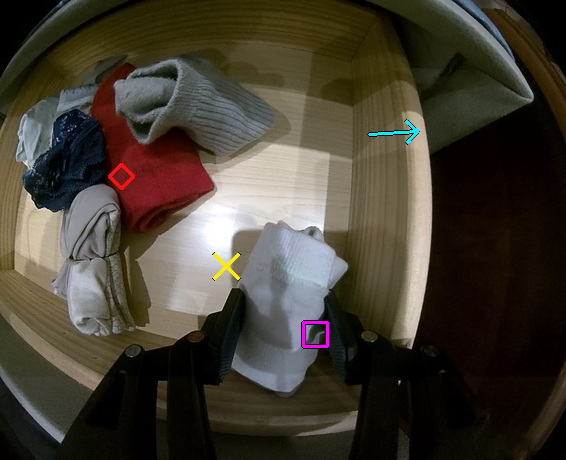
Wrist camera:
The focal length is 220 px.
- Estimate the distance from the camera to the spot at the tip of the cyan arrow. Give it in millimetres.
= 87
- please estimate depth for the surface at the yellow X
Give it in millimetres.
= 155
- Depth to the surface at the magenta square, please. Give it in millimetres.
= 103
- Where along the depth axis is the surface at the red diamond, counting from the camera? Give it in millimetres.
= 123
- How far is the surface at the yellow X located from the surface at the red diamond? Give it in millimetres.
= 108
